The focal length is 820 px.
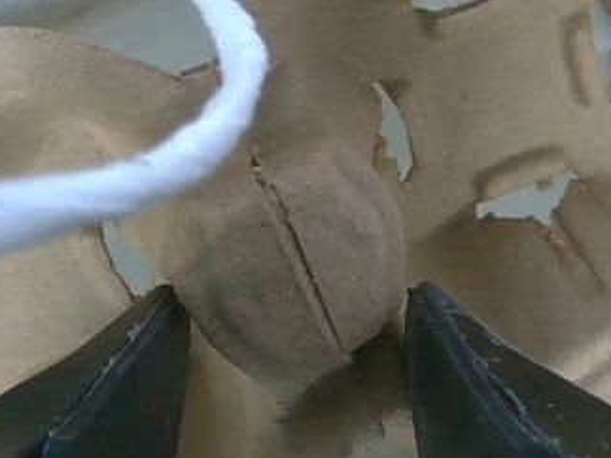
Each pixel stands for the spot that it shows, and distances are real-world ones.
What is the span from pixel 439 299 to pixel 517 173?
3.7 cm

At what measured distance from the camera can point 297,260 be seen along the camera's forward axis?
0.409ft

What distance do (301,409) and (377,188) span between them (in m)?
0.04

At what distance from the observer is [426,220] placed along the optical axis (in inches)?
6.04

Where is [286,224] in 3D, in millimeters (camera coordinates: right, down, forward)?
(-3, -1, 123)

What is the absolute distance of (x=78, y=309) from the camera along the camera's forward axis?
6.04 inches

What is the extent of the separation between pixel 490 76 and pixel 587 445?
0.271 feet

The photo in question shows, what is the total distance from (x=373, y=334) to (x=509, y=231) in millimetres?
40

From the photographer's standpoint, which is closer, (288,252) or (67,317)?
(288,252)

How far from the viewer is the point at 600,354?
0.480ft

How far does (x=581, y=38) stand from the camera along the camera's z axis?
0.14 metres

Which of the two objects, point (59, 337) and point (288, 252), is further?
point (59, 337)

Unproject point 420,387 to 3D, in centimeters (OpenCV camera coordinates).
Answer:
(1.7, 2.4, 12.5)

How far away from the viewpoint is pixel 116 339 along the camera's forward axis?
0.11 metres

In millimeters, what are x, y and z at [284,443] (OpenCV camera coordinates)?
(-4, 37, 143)

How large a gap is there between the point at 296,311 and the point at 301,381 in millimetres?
18

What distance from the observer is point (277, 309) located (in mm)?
128

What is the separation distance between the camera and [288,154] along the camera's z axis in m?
0.12

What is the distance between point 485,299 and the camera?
0.15 meters

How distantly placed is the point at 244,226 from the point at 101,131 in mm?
26
